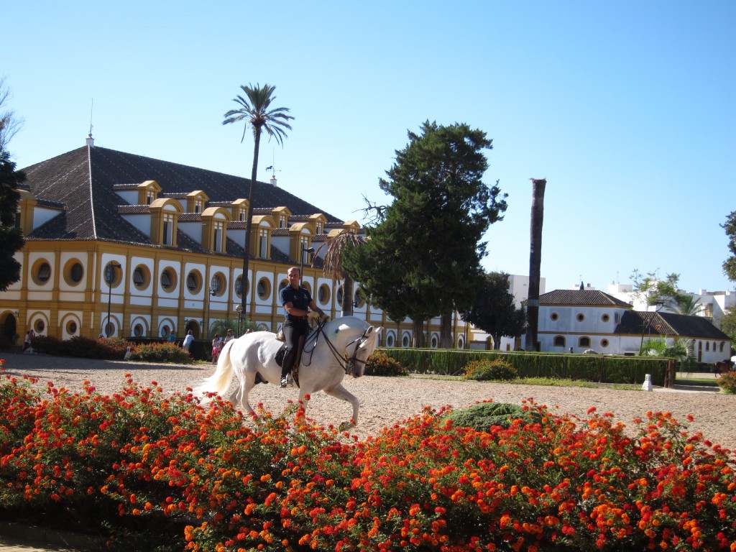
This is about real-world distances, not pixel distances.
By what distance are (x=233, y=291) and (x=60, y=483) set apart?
178ft

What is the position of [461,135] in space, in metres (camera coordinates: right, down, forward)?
(5.19, -7.78, 51.25)

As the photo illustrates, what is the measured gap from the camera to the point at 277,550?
705 centimetres

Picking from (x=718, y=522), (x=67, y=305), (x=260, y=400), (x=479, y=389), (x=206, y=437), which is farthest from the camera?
(x=67, y=305)

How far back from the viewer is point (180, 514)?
800 cm

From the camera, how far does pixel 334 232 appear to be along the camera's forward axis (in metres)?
59.7

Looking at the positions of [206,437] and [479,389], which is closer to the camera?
[206,437]

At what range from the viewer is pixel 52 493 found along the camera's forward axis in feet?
26.3

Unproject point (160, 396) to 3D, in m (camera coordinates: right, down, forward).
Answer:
(-2.22, 1.29, 9.92)

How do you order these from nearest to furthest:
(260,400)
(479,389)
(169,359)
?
1. (260,400)
2. (479,389)
3. (169,359)

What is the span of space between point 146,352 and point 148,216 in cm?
1804

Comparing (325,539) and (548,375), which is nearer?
(325,539)

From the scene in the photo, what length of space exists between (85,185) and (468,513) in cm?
5368

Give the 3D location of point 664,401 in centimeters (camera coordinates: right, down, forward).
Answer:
(795, 336, 2481)

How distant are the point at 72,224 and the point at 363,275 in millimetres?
17244

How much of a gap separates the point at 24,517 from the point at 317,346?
17.9 ft

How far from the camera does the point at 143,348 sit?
40281 mm

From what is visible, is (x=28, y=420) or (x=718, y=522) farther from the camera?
(x=28, y=420)

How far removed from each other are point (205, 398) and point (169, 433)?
24.9 feet

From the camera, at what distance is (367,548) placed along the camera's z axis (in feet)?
21.3

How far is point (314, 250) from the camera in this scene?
70.5 metres

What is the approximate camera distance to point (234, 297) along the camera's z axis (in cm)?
6212

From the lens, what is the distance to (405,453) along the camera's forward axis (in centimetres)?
763
